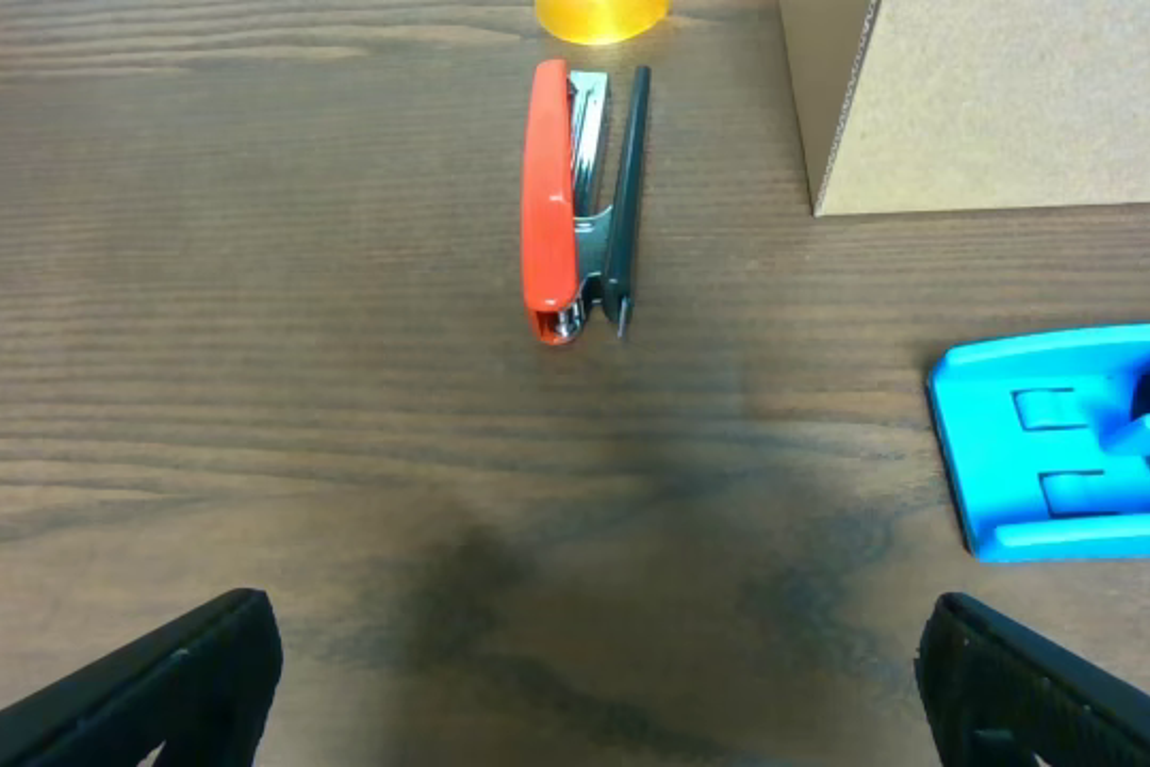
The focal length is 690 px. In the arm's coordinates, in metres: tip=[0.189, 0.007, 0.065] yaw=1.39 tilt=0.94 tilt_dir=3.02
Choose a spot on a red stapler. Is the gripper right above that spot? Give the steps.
Red stapler: at (576, 237)
Spot straight below the gripper: (614, 677)
Offset right in the image ≈ -0.009 m
Offset up in the image ≈ 0.116 m
Image right, in the arm's axes = (cos(yaw), sin(yaw)) = (cos(1.39), sin(1.39)) = (0.180, 0.984)
Image up, in the arm's axes = (-sin(yaw), cos(yaw)) = (-0.984, 0.180)
Move = offset right × image right + offset up × image up = -0.009 × (0.180, 0.984) + 0.116 × (-0.984, 0.180) = (-0.116, 0.012) m
New position = tip + move = (0.189, 0.007) + (-0.116, 0.012) = (0.073, 0.019) m
Length of the move = √((-0.116)² + 0.012²) = 0.117 m
Lined up (within 0.02 m)? 0.117 ≥ 0.02, so no
